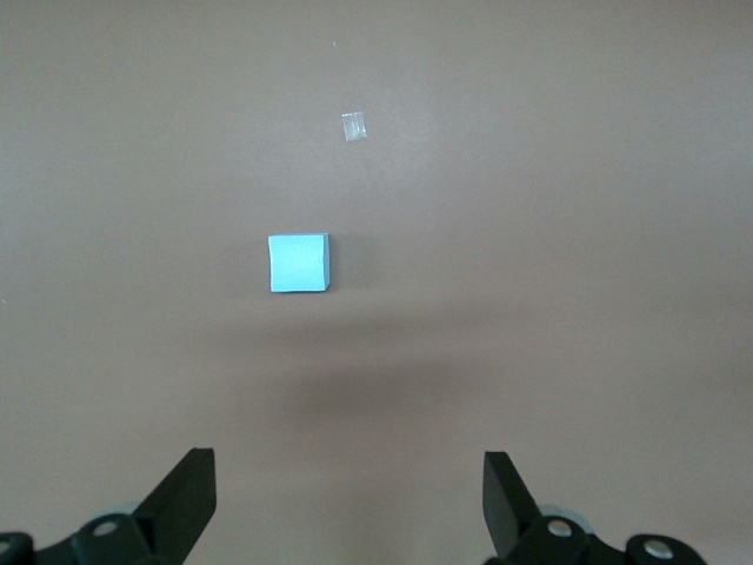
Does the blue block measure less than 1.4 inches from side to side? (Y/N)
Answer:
N
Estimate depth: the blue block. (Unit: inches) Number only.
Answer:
20
